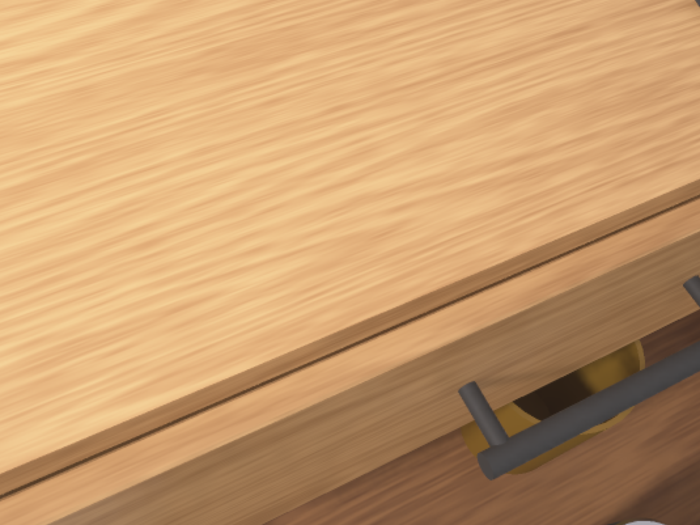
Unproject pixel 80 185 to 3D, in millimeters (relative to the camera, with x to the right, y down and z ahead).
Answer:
(-87, -25, 271)

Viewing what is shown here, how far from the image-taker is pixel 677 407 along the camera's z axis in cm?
55.7

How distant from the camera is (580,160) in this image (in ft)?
0.974

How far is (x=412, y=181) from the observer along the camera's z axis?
0.285 meters

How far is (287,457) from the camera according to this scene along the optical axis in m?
0.295

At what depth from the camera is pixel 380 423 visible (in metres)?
0.317

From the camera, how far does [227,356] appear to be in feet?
0.809

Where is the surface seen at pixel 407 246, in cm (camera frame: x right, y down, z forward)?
(1.9, -0.5, 27.2)

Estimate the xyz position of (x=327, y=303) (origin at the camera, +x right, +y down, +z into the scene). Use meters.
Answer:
(-0.007, 0.012, 0.259)

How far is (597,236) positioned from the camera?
0.296 meters

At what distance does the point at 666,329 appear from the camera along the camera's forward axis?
587 millimetres

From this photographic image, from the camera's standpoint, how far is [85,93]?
29.0 cm
